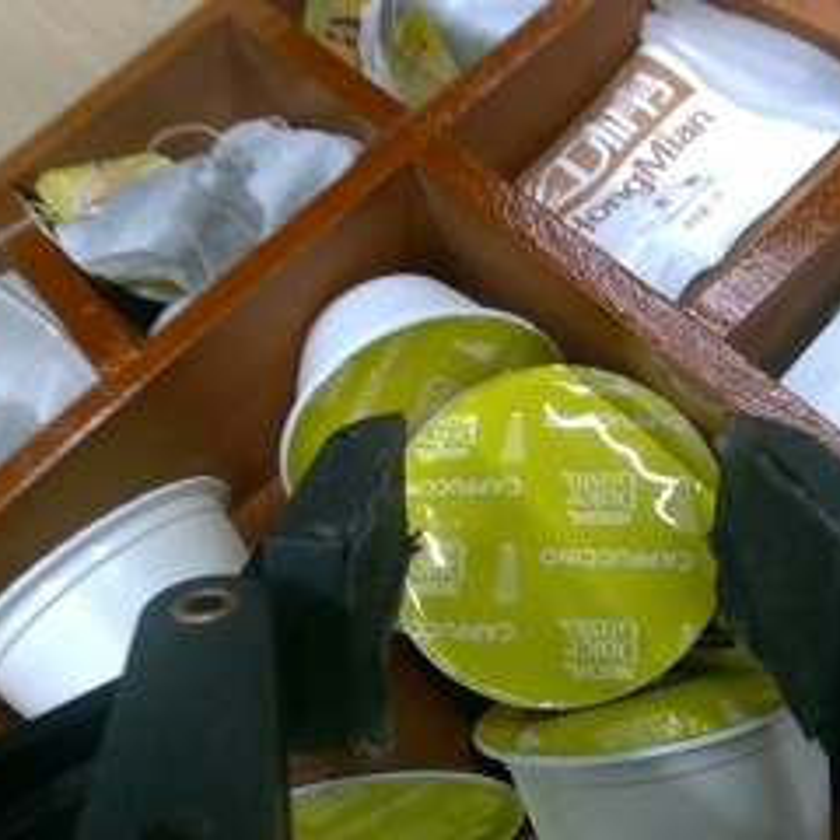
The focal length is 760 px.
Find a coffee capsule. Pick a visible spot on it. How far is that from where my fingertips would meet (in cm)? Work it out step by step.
Where the fingertips would meet: pixel (556, 463), depth ≈ 11.2 cm
Coffee capsule: pixel (561, 526), depth ≈ 11.1 cm
Ahead = object depth - fingertip depth = 11.1 - 11.2 = -0.1 cm
Right of the fingertips ≈ 0.1 cm
Down from the fingertips ≈ 0.9 cm
Total distance = √(ahead² + right² + down²) = √((-0.1)² + 0.1² + 0.9²) = 0.9 cm
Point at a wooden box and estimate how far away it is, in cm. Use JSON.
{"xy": [190, 397], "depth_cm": 13.4}
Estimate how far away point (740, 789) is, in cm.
8.9
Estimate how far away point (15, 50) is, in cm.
25.0
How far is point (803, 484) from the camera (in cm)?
7.2
